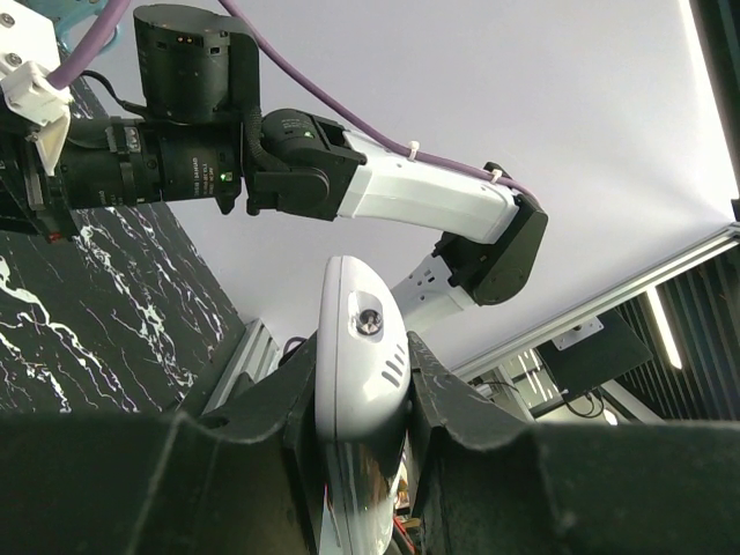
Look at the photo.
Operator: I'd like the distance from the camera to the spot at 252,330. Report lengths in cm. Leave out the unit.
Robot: 81.5
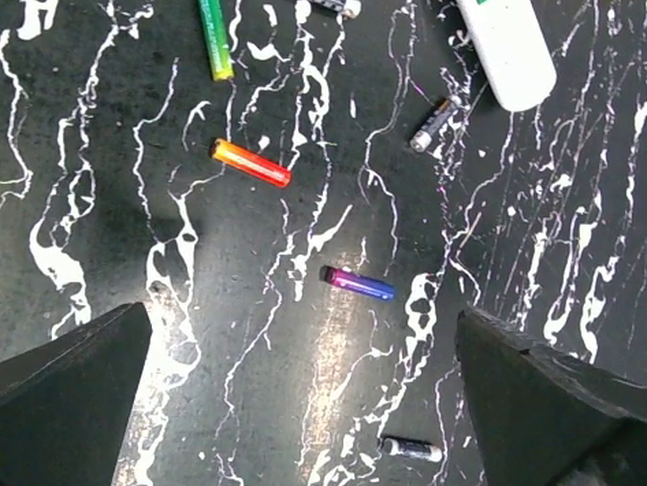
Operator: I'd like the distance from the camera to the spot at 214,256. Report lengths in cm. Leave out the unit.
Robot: 28.4
